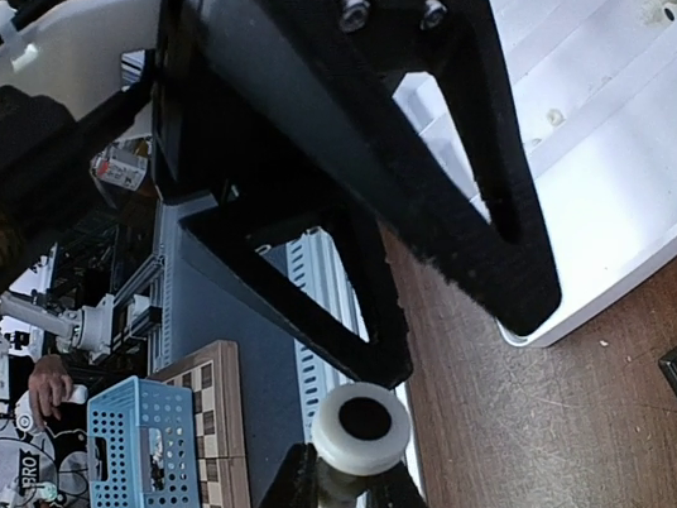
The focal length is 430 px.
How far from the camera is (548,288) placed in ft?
0.233

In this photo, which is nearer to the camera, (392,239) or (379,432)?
(379,432)

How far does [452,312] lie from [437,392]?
0.061 m

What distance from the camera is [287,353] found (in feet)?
1.445

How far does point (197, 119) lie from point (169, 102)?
11 millimetres

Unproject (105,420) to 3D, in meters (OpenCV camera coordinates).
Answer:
(-0.403, 0.293, 0.634)

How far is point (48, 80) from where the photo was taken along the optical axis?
0.076 metres

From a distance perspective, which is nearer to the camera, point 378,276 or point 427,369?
point 378,276

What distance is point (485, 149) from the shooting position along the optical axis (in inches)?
3.17

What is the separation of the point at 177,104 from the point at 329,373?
0.333 meters

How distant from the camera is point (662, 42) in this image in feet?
0.643

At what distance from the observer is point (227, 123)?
0.324 ft

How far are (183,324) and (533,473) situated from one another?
56.0cm

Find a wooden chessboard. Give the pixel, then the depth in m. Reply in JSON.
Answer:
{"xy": [209, 441], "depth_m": 0.467}

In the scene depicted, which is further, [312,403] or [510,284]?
[312,403]

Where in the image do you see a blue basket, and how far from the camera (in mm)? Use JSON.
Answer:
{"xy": [158, 454], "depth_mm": 456}

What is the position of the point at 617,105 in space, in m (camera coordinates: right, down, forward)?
(0.188, -0.098, 0.234)

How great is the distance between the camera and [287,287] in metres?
0.120

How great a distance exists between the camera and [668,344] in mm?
194
